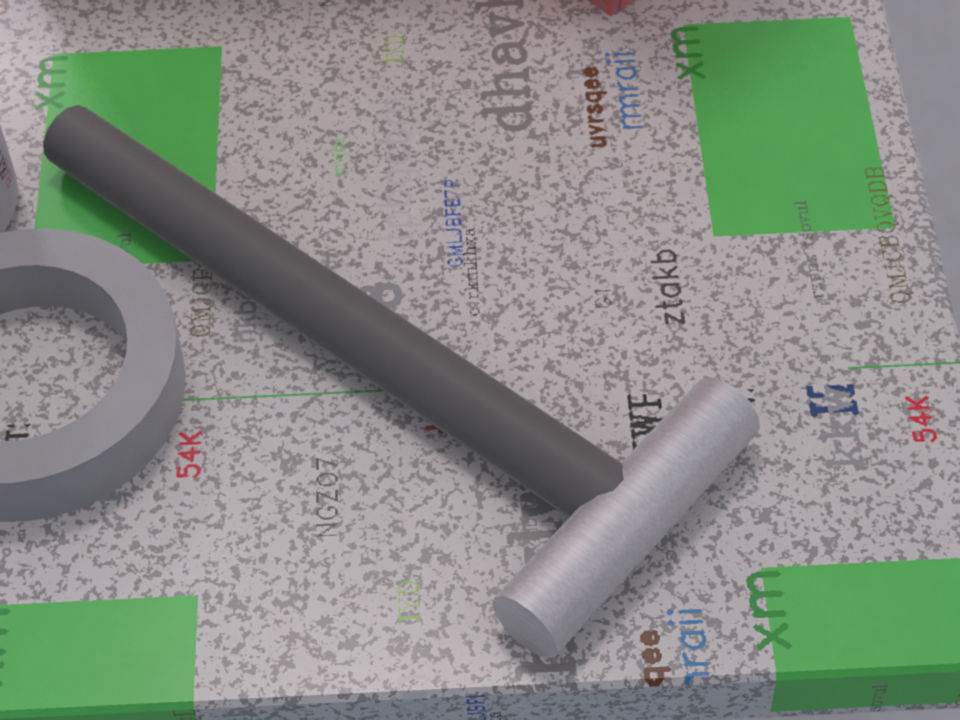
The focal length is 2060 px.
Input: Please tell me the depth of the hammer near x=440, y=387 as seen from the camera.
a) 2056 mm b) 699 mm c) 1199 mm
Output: b
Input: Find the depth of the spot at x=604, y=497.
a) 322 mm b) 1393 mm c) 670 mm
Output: c
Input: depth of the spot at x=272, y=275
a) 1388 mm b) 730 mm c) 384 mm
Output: b
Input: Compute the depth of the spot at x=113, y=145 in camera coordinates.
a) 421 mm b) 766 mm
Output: b
